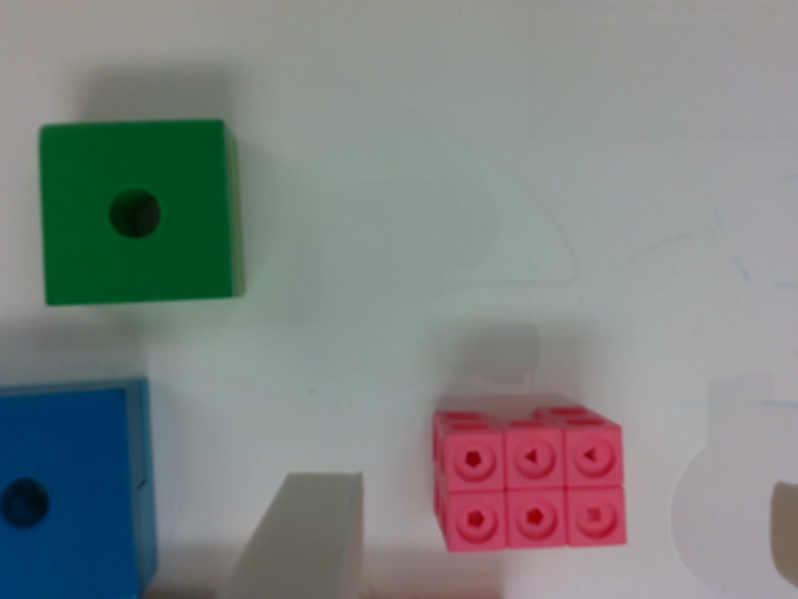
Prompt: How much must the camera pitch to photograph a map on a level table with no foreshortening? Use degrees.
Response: 3 deg.

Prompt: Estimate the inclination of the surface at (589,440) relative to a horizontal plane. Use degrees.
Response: 8 deg.

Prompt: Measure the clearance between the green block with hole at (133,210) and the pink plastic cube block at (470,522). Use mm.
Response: 94 millimetres.

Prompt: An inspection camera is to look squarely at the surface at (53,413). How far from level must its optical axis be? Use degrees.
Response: 88 deg.

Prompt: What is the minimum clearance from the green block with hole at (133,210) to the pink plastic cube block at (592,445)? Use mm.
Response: 117 millimetres.

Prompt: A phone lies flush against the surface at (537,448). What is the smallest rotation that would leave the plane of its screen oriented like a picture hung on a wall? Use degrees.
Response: 81 deg.

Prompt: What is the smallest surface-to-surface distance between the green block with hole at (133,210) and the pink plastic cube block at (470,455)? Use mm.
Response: 81 millimetres.

